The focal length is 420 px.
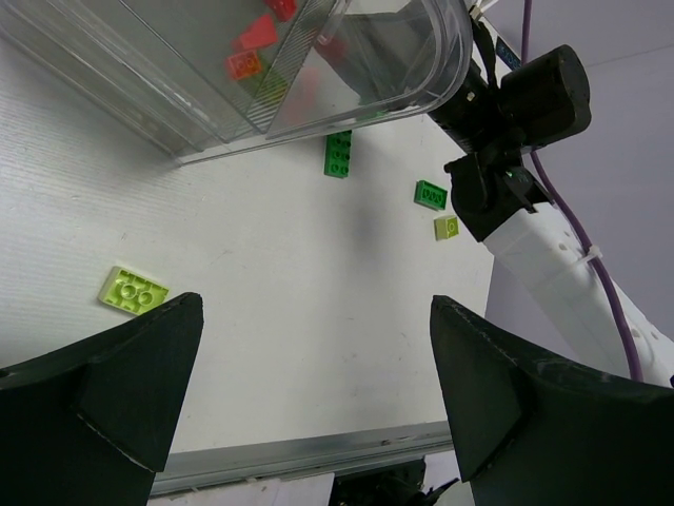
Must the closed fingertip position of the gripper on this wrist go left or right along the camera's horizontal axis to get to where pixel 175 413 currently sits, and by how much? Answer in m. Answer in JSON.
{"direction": "left", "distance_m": 0.042}

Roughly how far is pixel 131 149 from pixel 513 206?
1.121ft

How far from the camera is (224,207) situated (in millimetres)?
427

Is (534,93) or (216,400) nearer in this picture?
(534,93)

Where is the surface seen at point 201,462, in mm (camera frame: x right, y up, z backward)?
(-135, -217, -434)

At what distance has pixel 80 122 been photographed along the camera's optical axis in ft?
1.110

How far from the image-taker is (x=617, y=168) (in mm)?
717

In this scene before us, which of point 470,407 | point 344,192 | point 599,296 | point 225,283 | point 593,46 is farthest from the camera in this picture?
point 593,46

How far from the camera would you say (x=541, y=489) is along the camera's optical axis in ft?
0.243

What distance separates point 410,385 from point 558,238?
0.376m

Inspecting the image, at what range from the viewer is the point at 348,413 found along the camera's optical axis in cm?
56.6

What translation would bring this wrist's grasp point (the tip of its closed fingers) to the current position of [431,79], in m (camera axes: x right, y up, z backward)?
(0.057, 0.106, -0.057)

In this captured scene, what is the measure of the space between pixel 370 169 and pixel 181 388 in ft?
1.523

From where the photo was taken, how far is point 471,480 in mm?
106

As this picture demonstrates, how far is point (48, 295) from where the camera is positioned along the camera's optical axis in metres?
0.333

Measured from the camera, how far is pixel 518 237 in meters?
0.366

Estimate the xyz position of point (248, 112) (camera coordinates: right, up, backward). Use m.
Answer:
(-0.060, 0.106, -0.304)

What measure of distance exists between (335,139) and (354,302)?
0.694 feet

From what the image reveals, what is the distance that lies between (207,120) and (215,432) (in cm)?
32.0

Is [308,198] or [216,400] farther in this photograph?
[308,198]

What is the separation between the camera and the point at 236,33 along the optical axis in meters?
0.296

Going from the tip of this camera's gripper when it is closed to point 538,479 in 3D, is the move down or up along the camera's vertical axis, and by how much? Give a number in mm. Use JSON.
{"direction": "down", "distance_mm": 23}

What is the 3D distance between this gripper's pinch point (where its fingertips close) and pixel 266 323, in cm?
33.3

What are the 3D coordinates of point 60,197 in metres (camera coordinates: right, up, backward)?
(-0.219, 0.048, -0.333)

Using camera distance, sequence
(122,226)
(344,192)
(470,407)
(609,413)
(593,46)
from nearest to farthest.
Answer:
(609,413), (470,407), (122,226), (344,192), (593,46)

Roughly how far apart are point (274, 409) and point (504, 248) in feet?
1.025
